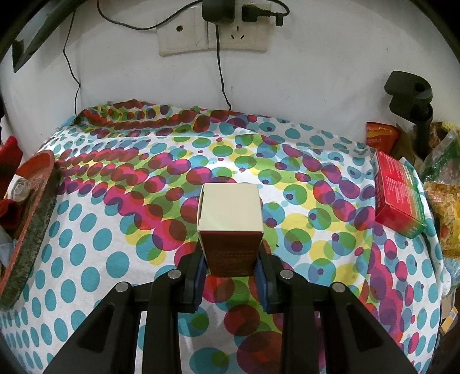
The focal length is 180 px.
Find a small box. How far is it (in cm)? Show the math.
Pixel: (229, 220)
Opposite edges: (197, 230), (263, 230)
Span in pixels = 263 - 197 = 66 px
Actual span: about 2.7 cm
Depth = focal length * actual span / span in pixels = 180 * 2.7 / 66 = 7.4 cm
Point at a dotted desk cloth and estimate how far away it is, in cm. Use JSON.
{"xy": [136, 162], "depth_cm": 20.2}
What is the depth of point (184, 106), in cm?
27.6
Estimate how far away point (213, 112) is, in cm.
26.6
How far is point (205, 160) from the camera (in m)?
0.20
